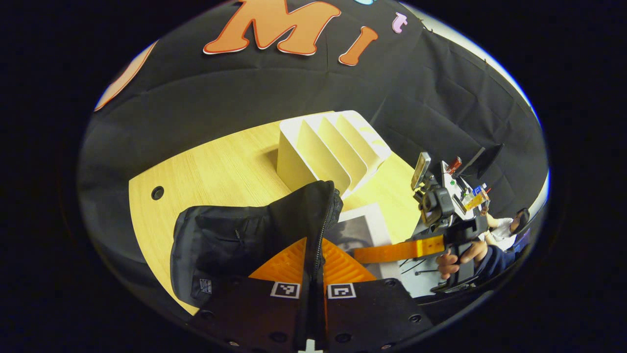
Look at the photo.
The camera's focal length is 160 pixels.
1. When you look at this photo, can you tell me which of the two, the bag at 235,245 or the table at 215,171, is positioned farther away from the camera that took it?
The table
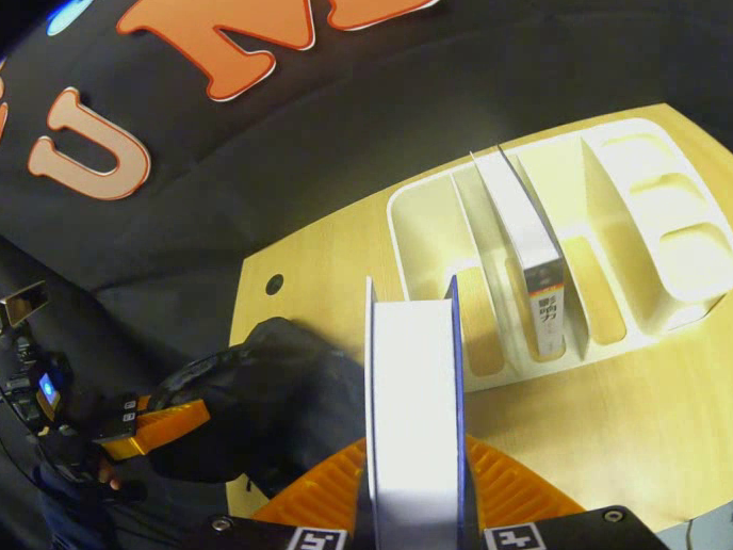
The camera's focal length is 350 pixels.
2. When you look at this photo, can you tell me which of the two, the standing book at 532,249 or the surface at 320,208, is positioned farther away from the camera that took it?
The surface at 320,208
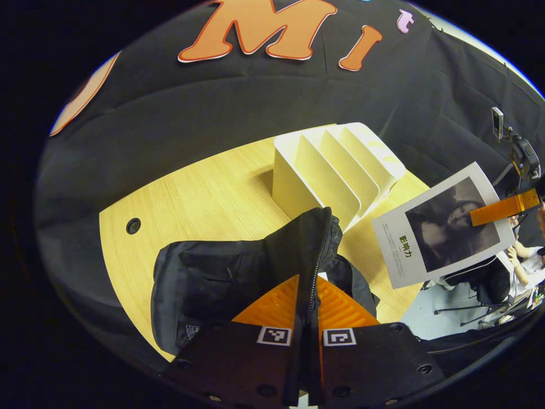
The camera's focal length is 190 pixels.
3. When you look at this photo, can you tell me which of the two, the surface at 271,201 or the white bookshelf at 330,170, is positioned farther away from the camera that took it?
The surface at 271,201
